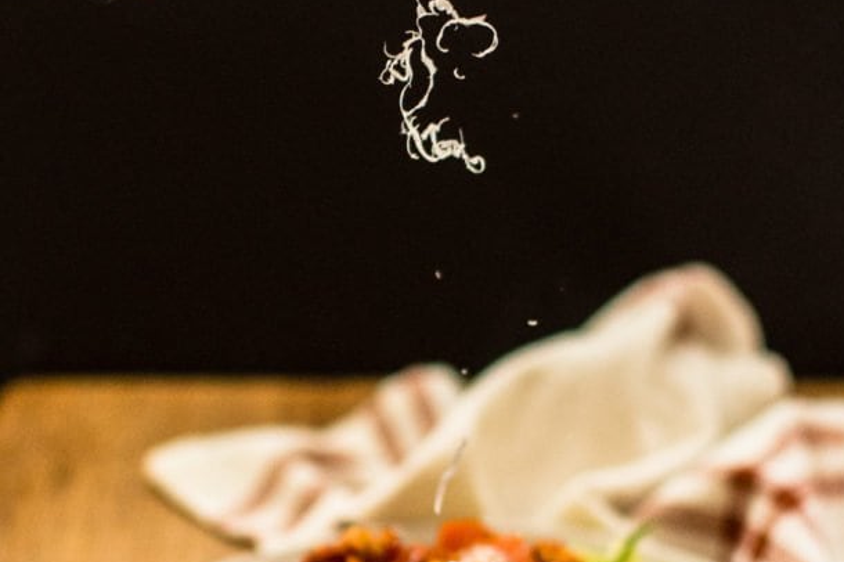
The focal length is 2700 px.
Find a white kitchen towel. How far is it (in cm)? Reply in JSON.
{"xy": [504, 427], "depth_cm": 107.7}
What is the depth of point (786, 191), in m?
1.207
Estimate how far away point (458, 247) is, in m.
1.196
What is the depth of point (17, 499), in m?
1.049
